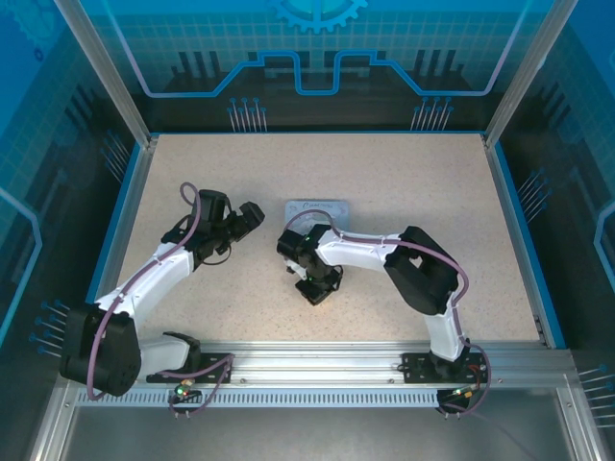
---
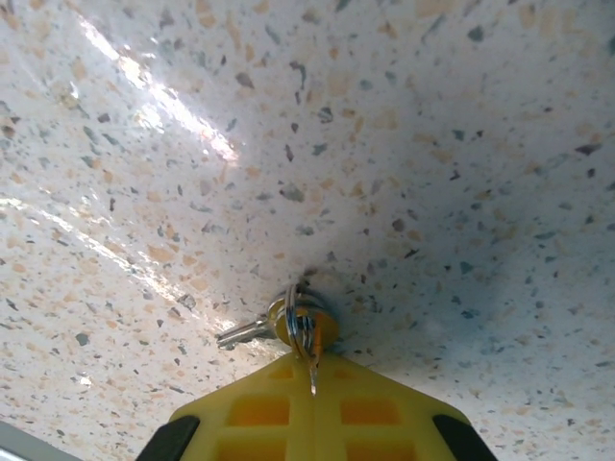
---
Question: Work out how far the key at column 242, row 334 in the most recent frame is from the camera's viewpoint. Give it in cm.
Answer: 9.0 centimetres.

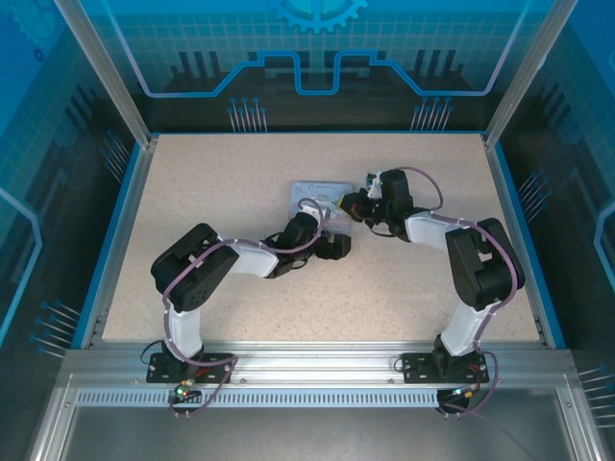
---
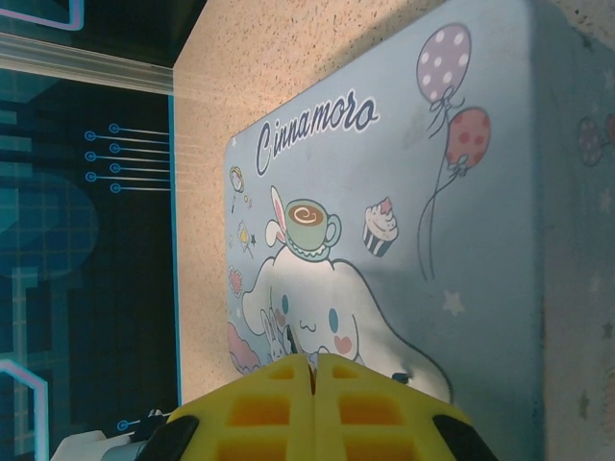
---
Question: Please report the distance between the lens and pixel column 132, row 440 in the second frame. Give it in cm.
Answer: 12.4 centimetres.

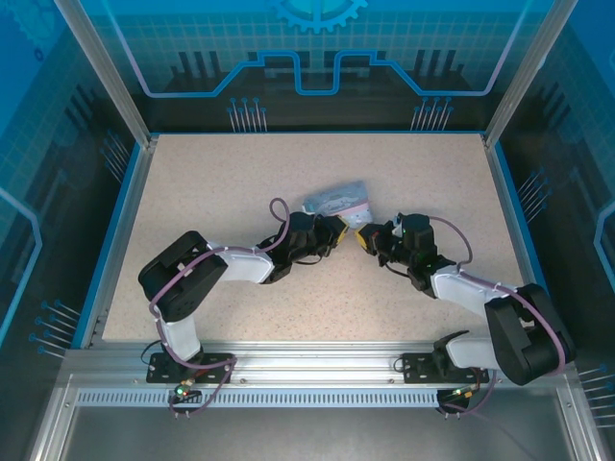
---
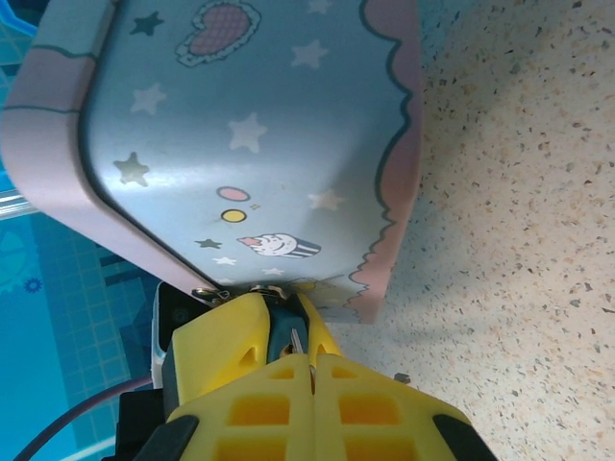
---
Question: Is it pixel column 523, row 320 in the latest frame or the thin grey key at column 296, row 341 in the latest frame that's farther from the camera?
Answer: Pixel column 523, row 320 in the latest frame.

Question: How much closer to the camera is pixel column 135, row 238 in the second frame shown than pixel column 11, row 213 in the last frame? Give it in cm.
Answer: 67.7 centimetres.

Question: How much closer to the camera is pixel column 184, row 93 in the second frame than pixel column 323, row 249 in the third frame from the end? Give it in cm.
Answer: 6.1 centimetres.

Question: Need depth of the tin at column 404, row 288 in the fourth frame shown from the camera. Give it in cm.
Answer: 9.4 centimetres.

